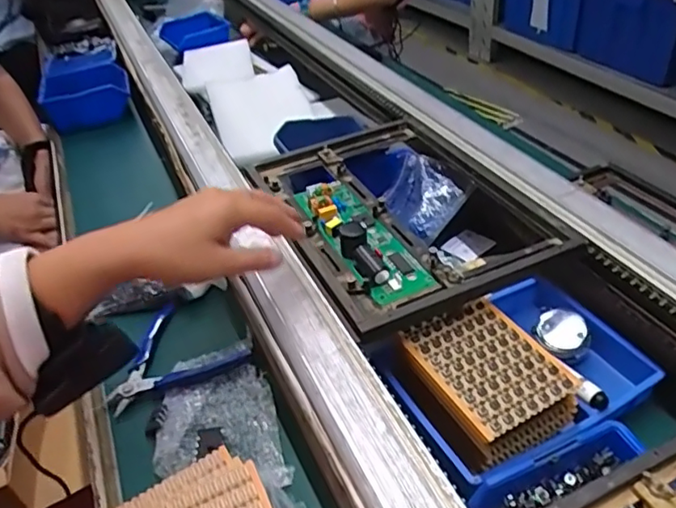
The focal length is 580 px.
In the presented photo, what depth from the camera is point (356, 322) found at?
0.45m

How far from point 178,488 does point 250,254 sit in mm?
168

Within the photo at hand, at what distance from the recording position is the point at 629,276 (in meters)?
0.48

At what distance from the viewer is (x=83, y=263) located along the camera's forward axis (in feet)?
1.27

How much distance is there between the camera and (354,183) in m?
0.64

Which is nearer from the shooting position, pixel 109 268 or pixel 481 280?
pixel 109 268

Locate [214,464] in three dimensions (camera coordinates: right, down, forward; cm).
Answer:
(-8.7, 14.9, 41.3)

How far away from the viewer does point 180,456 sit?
0.44m

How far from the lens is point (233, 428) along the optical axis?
0.45 meters

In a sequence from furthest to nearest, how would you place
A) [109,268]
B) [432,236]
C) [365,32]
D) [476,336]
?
[365,32], [432,236], [476,336], [109,268]

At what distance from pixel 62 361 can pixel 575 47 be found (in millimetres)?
2705

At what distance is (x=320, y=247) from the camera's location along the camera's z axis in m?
0.55

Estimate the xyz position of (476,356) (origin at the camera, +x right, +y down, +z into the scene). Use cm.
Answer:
(10.8, 8.0, 45.6)

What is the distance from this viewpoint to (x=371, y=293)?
1.599 feet

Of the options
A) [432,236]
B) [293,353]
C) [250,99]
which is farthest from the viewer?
[250,99]

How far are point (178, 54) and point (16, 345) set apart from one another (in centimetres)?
109.3

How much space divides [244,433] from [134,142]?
642mm

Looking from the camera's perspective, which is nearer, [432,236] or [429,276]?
[429,276]

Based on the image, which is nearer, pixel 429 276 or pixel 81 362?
pixel 81 362

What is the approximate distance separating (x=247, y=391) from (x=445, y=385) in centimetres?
16.1

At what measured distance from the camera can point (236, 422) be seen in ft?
1.50

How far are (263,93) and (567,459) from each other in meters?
0.88

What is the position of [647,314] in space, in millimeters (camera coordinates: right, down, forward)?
(254, 50, 480)
